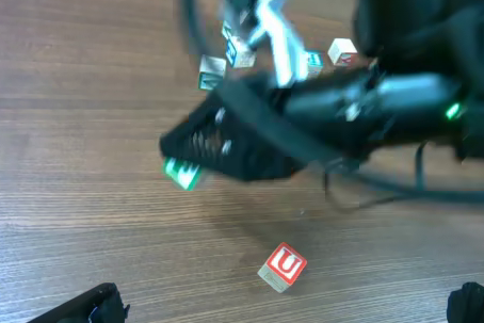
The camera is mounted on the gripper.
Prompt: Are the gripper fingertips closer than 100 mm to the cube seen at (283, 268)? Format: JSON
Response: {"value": false}

